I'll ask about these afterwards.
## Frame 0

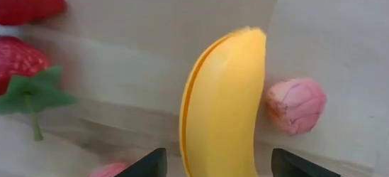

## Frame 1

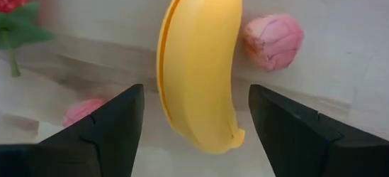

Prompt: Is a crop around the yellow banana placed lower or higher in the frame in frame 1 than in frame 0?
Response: higher

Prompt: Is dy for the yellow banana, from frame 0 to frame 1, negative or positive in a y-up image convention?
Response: positive

